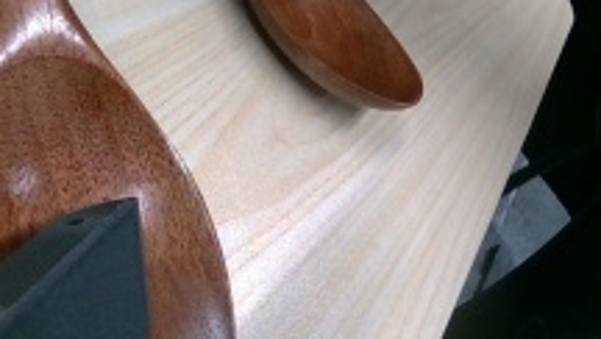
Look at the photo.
How far back from the surface at (15, 187) is the surface at (407, 201) along the optical axis? A rough figure will do.
Answer: 0.09 meters
Please report the distance between the lens and the surface at (126, 148). A rough figure will do.
Answer: 0.09 meters
In this photo, does the surface at (521, 323) lie less than 0.2 meters from the point the shot was taken from?
Answer: No
I'd like the distance from the camera to the surface at (12, 193). A rough figure will do.
Answer: 0.08 meters
which is nearer, the surface at (240, 259) or the surface at (385, 87)
Answer: The surface at (240, 259)
How far apart are the surface at (15, 187) and the surface at (240, 259) in real space, point to point? A rough figure will do.
Answer: 0.05 meters
How far is the surface at (407, 201) to the surface at (521, 323)? A rough figure will do.
Answer: 0.29 meters
